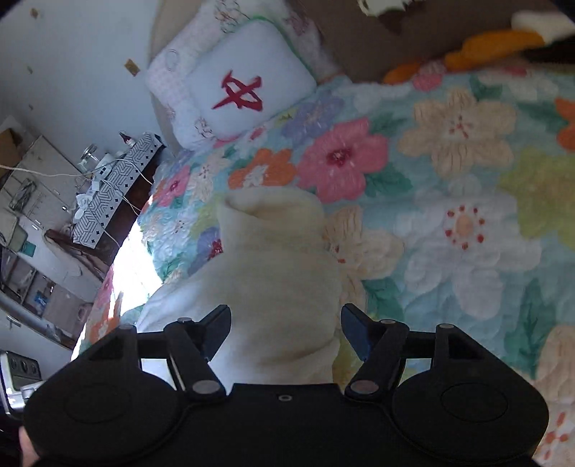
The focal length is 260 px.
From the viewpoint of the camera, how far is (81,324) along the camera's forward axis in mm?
2210

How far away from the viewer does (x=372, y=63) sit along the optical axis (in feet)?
1.253

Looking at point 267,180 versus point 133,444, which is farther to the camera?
point 267,180

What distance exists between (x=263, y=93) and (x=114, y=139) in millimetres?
1390

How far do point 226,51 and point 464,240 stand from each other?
23.67 inches

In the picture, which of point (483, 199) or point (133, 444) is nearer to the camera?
point (133, 444)

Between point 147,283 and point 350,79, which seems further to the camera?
point 147,283

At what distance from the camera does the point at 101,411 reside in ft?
0.133

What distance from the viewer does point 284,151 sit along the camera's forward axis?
1.552 feet

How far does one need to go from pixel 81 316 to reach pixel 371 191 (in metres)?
3.083

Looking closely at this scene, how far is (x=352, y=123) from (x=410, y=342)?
390 millimetres

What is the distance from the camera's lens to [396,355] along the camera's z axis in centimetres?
7.2

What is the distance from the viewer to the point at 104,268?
1.721 m

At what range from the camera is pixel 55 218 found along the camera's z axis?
195.0 cm

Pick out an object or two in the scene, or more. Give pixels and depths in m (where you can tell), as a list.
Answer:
- orange plush toy (484, 47)
- patterned side table (113, 180): 1.139 m
- garment (276, 272)

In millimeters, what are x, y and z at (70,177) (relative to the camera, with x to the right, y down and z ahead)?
(-2189, -748, 2044)

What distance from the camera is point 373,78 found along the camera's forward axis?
405 mm

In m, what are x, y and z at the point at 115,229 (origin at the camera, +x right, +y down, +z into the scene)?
(-0.842, -0.108, 1.160)
